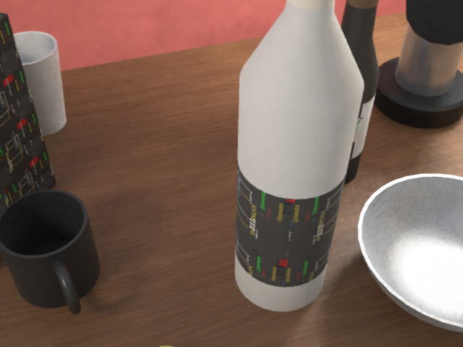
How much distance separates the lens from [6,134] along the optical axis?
0.555 metres

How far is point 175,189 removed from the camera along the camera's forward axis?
0.656 meters

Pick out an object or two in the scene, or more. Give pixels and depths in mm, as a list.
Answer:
- mug (46, 233): 584 mm

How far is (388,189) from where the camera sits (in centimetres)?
58.6

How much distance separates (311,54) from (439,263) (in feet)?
1.022

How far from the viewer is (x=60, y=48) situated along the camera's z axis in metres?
1.053

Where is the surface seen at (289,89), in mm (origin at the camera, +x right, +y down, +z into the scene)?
(38, -55, 377)

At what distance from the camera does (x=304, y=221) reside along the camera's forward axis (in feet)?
1.491

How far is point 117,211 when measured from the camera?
0.631 meters

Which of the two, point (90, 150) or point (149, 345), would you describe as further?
point (90, 150)

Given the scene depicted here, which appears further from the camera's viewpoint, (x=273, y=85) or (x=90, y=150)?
(x=90, y=150)

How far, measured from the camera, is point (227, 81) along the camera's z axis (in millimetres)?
804

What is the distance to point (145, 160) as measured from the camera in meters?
0.689

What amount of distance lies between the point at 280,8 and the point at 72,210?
73.4cm

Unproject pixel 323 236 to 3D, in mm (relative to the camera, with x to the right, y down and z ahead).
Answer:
(77, 53, 482)

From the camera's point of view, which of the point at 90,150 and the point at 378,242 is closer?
the point at 378,242

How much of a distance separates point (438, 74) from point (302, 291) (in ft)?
1.126

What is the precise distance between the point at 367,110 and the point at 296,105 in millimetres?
239
